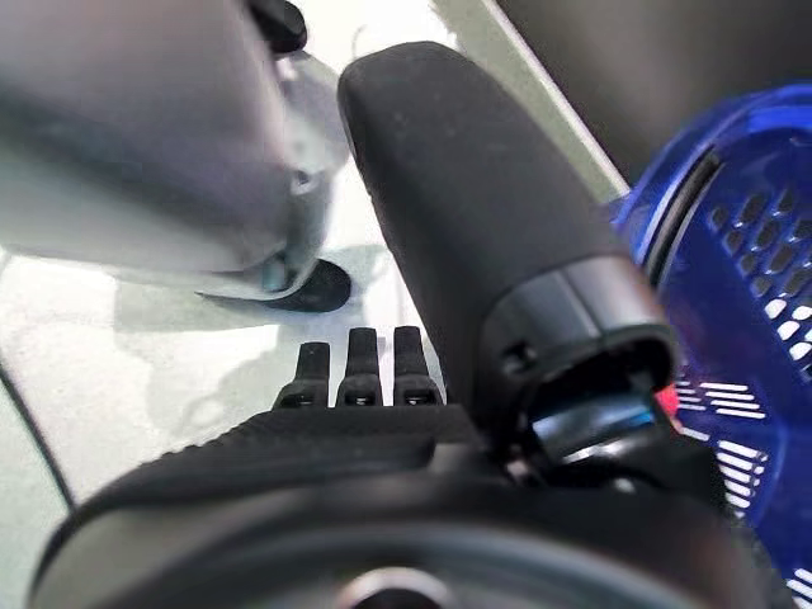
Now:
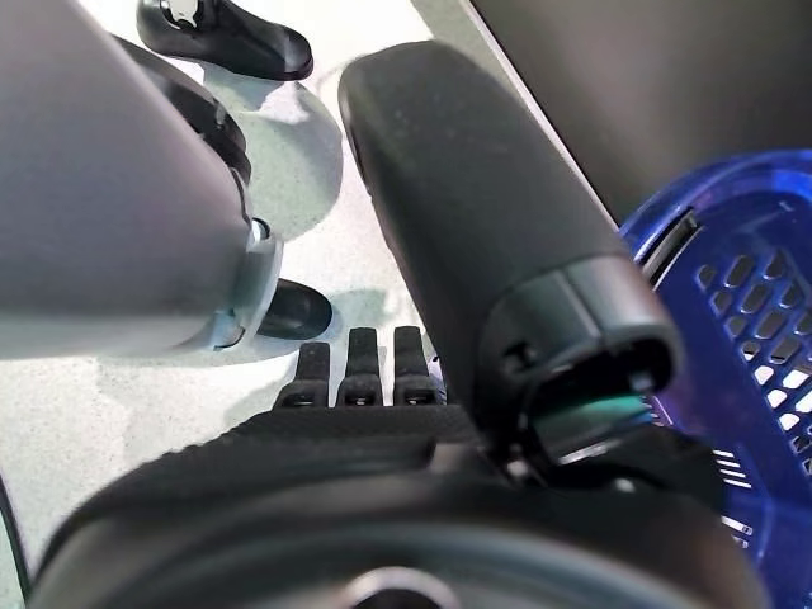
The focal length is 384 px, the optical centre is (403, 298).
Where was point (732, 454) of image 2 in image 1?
[746, 387]
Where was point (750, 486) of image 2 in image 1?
[764, 415]
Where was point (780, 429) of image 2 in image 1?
[791, 359]
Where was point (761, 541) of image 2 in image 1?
[777, 464]
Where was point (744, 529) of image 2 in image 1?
[757, 456]
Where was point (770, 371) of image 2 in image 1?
[782, 304]
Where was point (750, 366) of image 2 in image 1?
[762, 301]
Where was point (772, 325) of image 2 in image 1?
[782, 259]
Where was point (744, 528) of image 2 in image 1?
[757, 454]
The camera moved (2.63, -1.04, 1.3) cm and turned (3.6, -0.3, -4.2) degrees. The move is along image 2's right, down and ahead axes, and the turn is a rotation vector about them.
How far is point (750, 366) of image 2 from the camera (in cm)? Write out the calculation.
In image 1: (762, 301)
Lens distortion: small
With the camera's turn undone = (762, 301) rotated by (-3.6, 0.3, 4.2) degrees = (765, 352)
Parallax in x = 765 - 750 = 15 px
Pixels from centre = 765 - 403 = 362 px
Depth = (focal length * move right - pixels from centre * move ahead) / parallax = (384 * 2.63 - 362 * 1.3) / 15 = (1009.92 - 470.6) / 15 = 539.32 / 15 = 36.0 cm
